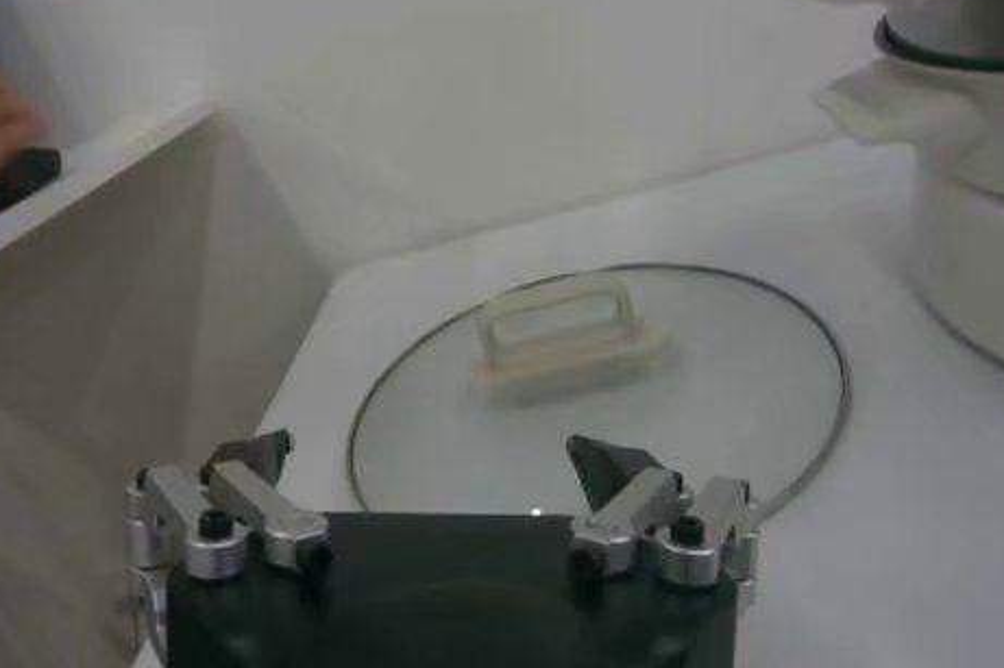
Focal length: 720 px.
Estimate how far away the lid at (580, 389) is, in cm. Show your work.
Real size ≈ 27.6 cm
Opposite edges: (373, 389), (848, 389)
Size in the image = 848 - 373 = 475 px
Depth = focal length · real size / size in the image = 720 · 27.6 / 475 = 41.8 cm
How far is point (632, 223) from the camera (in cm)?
59.4
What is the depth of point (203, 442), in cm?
86.9
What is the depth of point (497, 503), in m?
0.35
